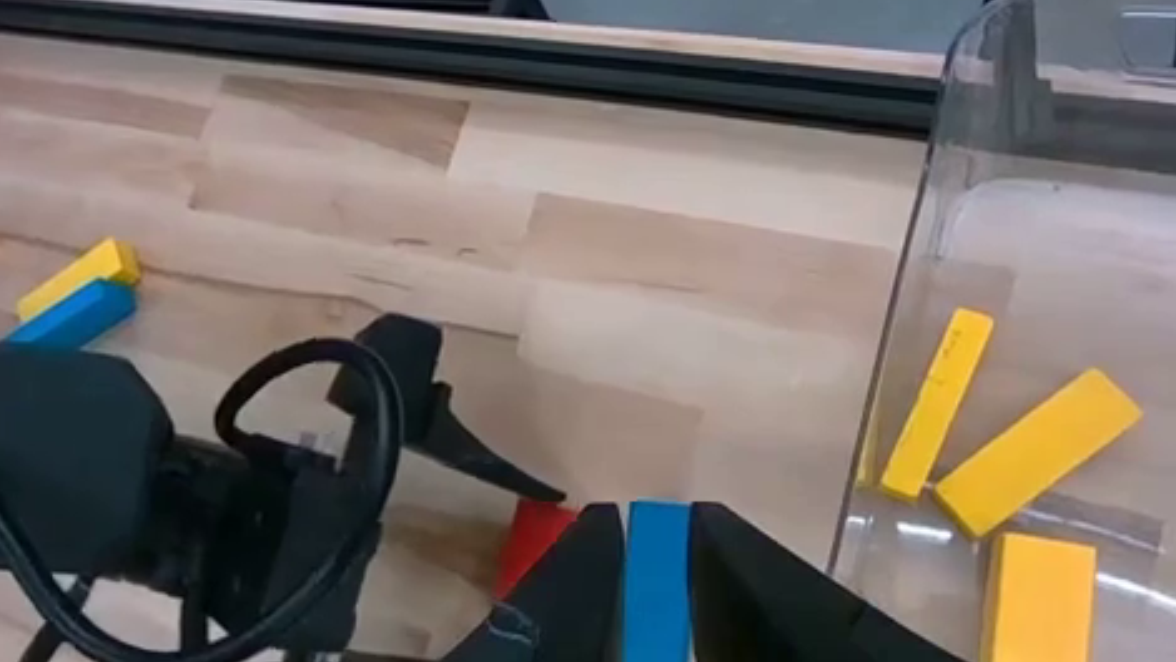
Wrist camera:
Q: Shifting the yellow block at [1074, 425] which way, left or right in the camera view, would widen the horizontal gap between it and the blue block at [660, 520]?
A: Right
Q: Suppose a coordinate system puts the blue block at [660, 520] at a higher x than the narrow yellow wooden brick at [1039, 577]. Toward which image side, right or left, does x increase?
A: Left
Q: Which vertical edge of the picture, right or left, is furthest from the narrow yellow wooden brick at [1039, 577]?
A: Left
